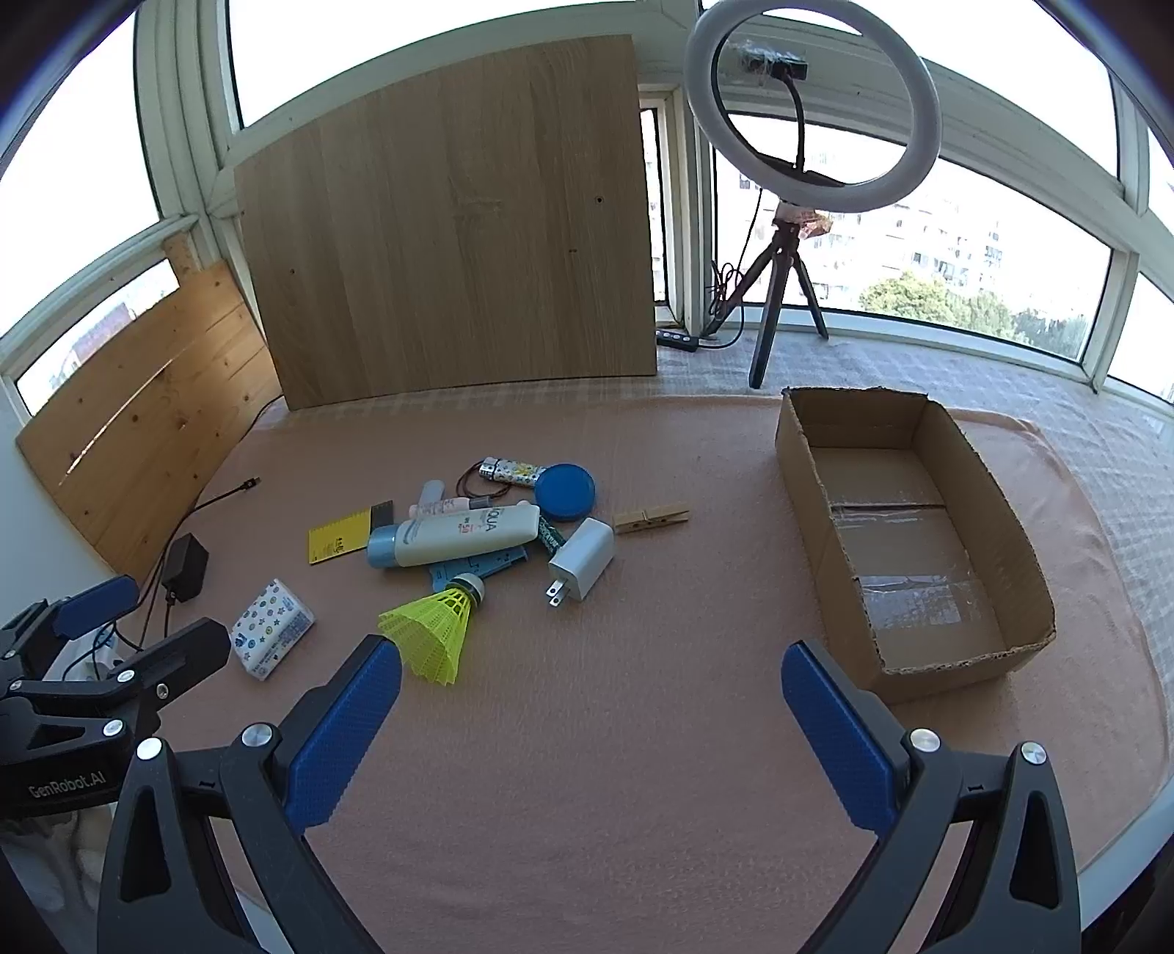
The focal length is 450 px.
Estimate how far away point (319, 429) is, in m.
0.528
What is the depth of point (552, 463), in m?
0.417
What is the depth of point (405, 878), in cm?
18.6
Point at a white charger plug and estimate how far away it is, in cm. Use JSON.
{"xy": [580, 559], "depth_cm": 29.7}
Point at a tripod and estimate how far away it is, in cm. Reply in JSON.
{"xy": [785, 251], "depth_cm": 41.2}
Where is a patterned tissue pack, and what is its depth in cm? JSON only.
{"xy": [271, 627], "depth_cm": 28.6}
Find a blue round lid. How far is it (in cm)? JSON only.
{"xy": [563, 489], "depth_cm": 36.6}
